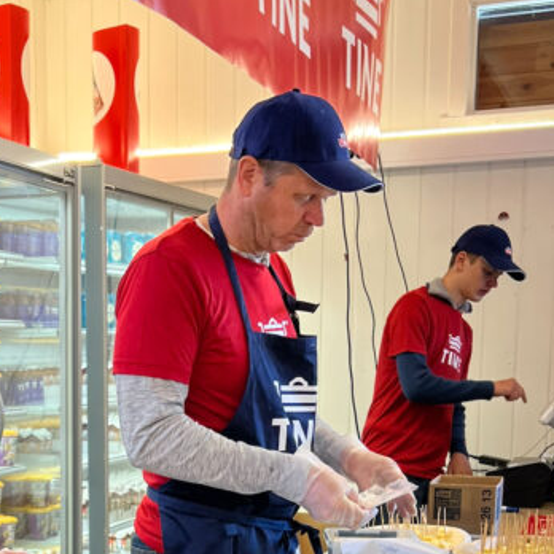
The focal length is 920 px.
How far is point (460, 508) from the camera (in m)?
2.873
